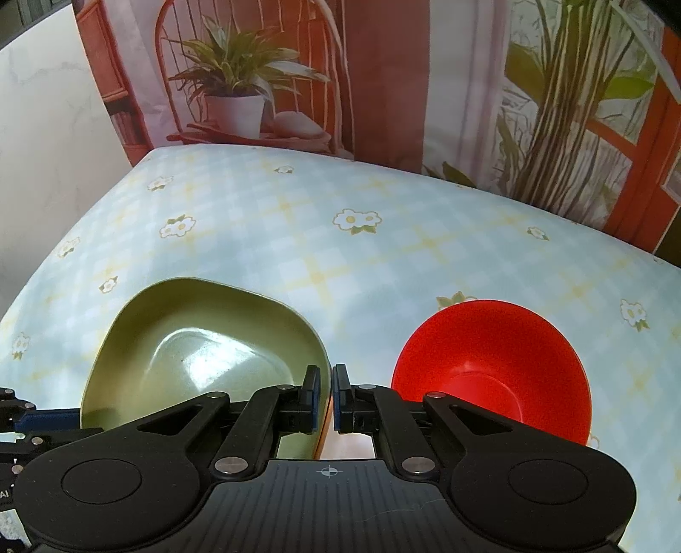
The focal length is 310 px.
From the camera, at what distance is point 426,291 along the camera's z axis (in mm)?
250

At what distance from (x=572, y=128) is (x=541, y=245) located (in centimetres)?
16.5

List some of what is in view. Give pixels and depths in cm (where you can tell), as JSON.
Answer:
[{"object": "table", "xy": [341, 255], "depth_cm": 28.2}, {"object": "white wall", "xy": [47, 128]}]

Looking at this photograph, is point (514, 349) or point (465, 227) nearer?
point (514, 349)

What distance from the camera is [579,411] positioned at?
12.6 centimetres

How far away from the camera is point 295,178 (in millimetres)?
368

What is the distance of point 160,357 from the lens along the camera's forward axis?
0.18m

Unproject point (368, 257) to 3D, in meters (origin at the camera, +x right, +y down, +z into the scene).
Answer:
(0.038, -0.035, 0.278)

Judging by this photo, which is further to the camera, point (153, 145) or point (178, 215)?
point (153, 145)

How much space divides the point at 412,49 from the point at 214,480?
43.2 cm

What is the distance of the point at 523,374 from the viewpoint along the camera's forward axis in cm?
17.1

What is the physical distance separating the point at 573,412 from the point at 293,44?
51.0cm

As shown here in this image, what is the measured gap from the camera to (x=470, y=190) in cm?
34.1

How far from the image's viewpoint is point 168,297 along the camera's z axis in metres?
0.17

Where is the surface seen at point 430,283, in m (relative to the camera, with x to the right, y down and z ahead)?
(0.087, -0.011, 0.255)

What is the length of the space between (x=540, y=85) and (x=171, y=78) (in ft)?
2.08

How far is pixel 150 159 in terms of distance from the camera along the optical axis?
0.48 metres

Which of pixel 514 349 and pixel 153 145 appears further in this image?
pixel 153 145
